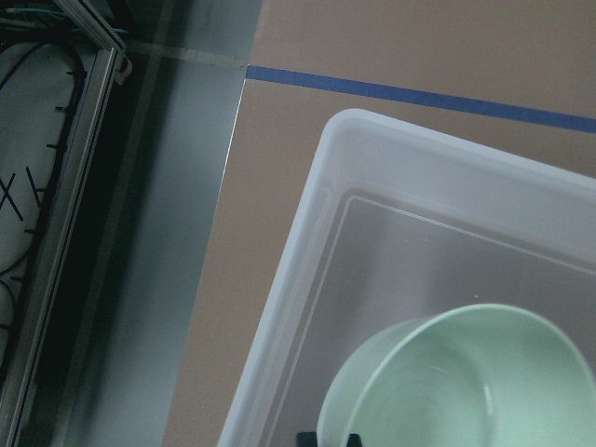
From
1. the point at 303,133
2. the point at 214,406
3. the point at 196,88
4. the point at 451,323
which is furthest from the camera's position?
the point at 196,88

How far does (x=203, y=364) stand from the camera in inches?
11.08

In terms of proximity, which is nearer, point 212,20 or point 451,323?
point 451,323

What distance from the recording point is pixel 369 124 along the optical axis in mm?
193

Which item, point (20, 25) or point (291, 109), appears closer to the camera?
point (291, 109)

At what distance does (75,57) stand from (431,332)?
1.202 m

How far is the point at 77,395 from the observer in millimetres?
1075

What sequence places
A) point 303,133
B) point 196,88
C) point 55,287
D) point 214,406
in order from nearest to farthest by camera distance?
point 214,406 < point 303,133 < point 55,287 < point 196,88

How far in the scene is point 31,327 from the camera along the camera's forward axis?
3.402 feet

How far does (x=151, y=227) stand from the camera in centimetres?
112.6

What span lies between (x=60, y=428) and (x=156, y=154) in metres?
0.730

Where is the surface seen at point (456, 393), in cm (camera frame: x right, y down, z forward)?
(8.8, 9.3, 24.0)

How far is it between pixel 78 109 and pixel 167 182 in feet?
0.950

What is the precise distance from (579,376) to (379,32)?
0.243 meters

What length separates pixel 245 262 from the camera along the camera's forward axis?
0.290m

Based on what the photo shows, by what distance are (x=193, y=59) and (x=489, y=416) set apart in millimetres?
1182

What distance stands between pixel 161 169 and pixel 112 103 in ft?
0.792

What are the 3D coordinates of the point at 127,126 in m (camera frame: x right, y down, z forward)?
(-0.466, -0.272, 1.178)

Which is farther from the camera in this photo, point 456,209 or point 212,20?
point 212,20

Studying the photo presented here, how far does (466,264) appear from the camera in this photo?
0.276m

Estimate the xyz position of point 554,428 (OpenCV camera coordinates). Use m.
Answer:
(0.121, 0.096, 0.203)

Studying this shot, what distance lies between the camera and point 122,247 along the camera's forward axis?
1.126 m

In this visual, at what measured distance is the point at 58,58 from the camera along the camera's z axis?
112.8cm
